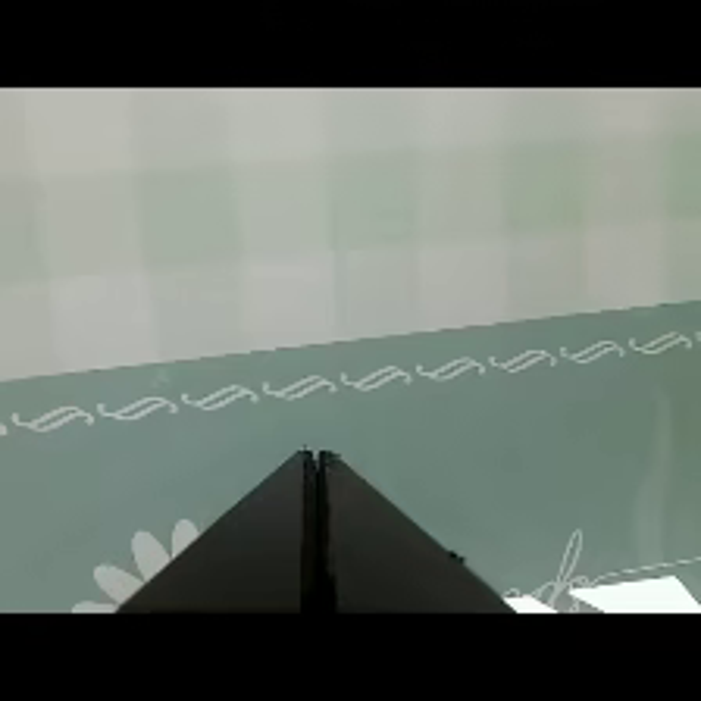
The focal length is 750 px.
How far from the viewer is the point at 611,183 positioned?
0.347 m

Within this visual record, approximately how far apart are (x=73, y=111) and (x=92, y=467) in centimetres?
14.9

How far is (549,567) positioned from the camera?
374mm

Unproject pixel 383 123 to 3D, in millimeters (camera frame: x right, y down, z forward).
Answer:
(24, -103, 324)

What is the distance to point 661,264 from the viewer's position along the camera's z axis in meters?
0.358

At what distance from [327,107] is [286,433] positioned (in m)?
0.143

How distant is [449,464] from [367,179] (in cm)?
13.7

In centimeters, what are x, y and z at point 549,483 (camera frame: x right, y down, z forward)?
(10.8, 5.9, 36.6)

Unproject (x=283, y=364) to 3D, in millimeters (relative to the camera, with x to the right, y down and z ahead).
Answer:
(-19, 1, 334)

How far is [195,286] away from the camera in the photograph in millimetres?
321

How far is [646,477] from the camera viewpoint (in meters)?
0.375

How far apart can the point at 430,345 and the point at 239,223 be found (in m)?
0.102

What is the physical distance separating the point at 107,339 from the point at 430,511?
0.551 ft

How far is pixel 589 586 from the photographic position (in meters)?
0.380

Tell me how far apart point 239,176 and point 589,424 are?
203 mm

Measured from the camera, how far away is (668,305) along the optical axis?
36.2 cm

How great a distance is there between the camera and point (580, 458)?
0.367m

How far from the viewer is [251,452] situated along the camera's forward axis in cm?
33.7
